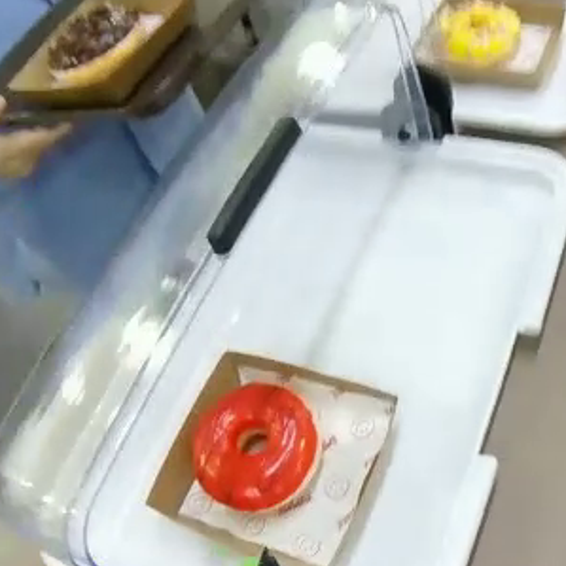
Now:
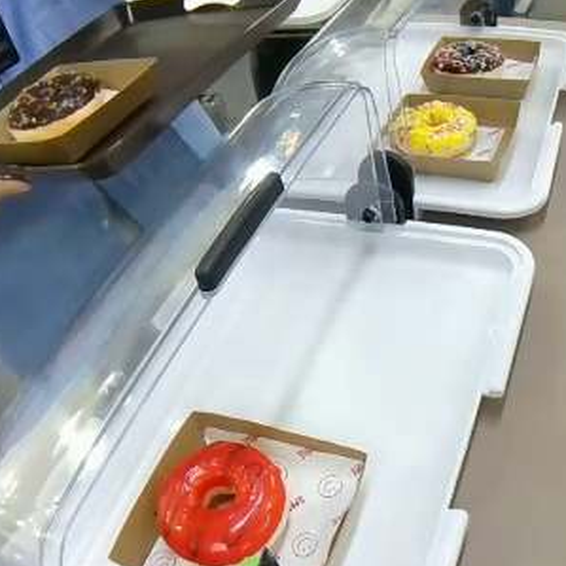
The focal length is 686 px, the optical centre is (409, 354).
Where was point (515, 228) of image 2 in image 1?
[560, 144]
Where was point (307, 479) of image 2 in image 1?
[340, 419]
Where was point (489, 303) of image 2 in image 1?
[529, 229]
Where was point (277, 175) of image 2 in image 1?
[292, 119]
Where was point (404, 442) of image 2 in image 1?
[437, 379]
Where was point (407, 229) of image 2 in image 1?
[445, 149]
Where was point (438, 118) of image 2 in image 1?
[479, 19]
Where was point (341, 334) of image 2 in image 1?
[376, 262]
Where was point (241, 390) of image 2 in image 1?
[274, 323]
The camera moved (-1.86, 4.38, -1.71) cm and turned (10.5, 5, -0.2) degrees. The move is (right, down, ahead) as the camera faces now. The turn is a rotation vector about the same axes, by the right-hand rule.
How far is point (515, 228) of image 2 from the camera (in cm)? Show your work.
Same point in image 1: (560, 144)
Lens distortion: too large to triangulate
Estimated depth ≈ 65.4 cm
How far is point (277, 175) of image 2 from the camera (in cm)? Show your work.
Same point in image 1: (292, 119)
Lens distortion: too large to triangulate
Estimated depth ≈ 39.4 cm
